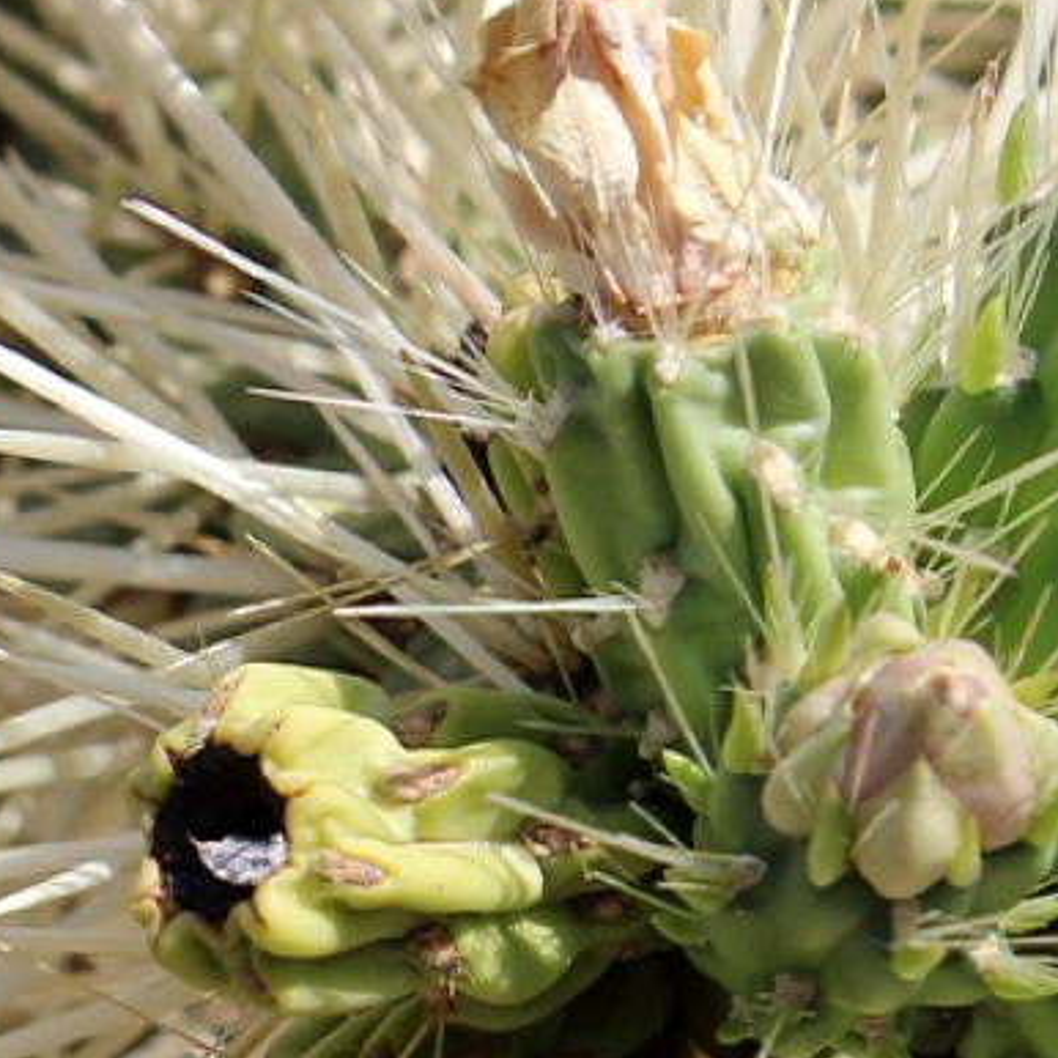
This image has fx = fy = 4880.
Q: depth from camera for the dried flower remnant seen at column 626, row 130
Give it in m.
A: approx. 0.228 m
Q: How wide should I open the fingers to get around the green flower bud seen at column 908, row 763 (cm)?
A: approx. 1.3 cm
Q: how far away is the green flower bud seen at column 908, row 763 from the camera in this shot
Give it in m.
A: approx. 0.213 m
